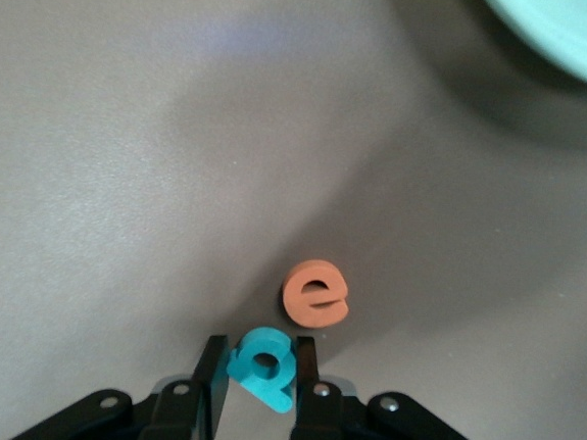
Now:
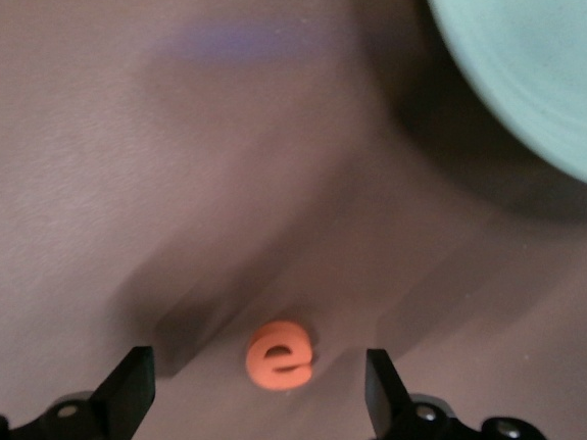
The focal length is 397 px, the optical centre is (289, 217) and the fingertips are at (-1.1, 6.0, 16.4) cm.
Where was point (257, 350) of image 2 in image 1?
[293, 286]
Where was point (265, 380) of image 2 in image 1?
[304, 315]
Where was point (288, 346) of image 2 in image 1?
[322, 281]
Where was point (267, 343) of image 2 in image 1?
[302, 279]
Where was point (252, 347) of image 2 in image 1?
[288, 284]
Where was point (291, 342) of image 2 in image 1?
[325, 277]
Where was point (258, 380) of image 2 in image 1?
[297, 316]
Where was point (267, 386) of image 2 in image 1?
[306, 322]
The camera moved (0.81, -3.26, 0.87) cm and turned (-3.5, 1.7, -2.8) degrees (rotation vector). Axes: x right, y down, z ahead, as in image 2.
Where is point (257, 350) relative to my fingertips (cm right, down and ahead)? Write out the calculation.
Same point in image 1: (293, 286)
Lens distortion: small
With the camera's turn undone = (293, 286) rotated by (3.5, -1.7, 2.8) degrees = (278, 261)
Shift in y = 261 − 350 = -89 px
Pixels from centre = 261 − 217 = 44 px
Depth = (focal length × move down − pixels from centre × move ahead) ÷ shift = (397 × (-3.26) − 44 × 0.87) ÷ (-89) = (-1294.22 − 38.28) ÷ (-89) = -1332.5 ÷ (-89) = 15.0 cm
Right of the camera = (x − centre x) × depth ÷ focal length = (257 − 289) × 15.0 ÷ 397 = -1.2 cm
Down from the camera = (y − centre y) × depth ÷ focal length = (350 − 217) × 15.0 ÷ 397 = 5.0 cm
From the fingertips = (right, down, depth) − fingertips = (-1.2, 5.0, 15.0) − (-1.1, 6.0, 16.4) = (-0.1, -1.0, -1.4) cm
Is that point where the fingertips would close? maybe
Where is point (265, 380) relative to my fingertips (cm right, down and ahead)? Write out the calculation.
Same point in image 1: (304, 315)
Lens distortion: small
With the camera's turn undone = (304, 315) rotated by (3.5, -1.7, 2.8) degrees = (288, 290)
Shift in y = 290 − 380 = -90 px
Pixels from centre = 290 − 217 = 73 px
Depth = (focal length × move down − pixels from centre × move ahead) ÷ shift = (397 × (-3.26) − 73 × 0.87) ÷ (-90) = (-1294.22 − 63.51) ÷ (-90) = -1357.73 ÷ (-90) = 15.1 cm
Right of the camera = (x − centre x) × depth ÷ focal length = (265 − 289) × 15.1 ÷ 397 = -0.9 cm
Down from the camera = (y − centre y) × depth ÷ focal length = (380 − 217) × 15.1 ÷ 397 = 6.2 cm
From the fingertips = (right, down, depth) − fingertips = (-0.9, 6.2, 15.1) − (-1.1, 6.0, 16.4) = (0.2, 0.2, -1.3) cm
Is that point where the fingertips would close? yes
